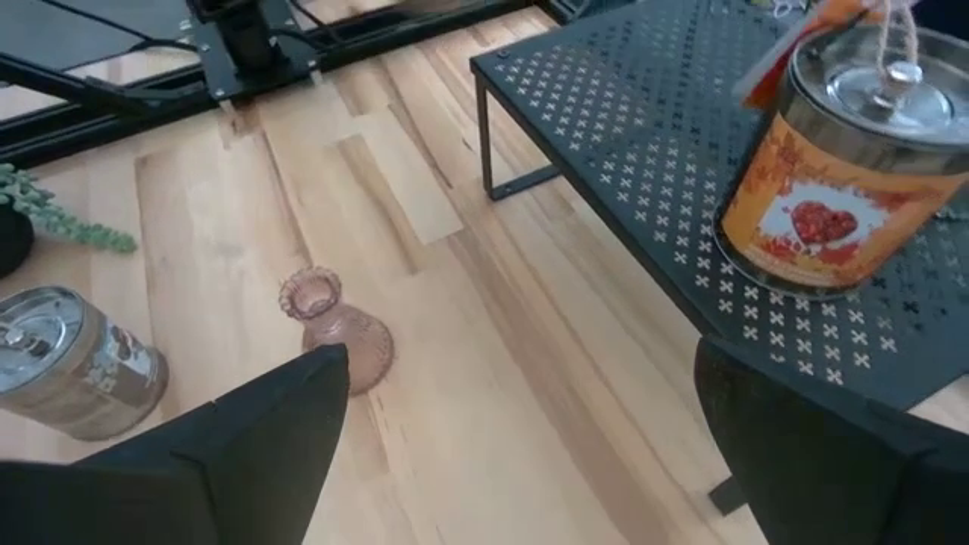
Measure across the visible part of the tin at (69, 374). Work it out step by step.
Real size: about 8.0 cm
Edges: (49, 425), (97, 309)
Apparent size = sqrt((97 - 49)^2 + (425 - 309)^2) = 126 px
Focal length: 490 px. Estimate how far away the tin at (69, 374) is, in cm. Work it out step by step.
Distance from the camera = focal length * real size / apparent size = 490 * 8.0 / 126 = 31.1 cm
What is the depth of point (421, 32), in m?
0.623
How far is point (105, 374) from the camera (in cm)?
31.8
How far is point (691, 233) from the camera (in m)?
0.256
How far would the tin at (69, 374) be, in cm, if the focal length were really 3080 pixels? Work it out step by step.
Distance from the camera = focal length * real size / apparent size = 3080 * 8.0 / 126 = 195.6 cm
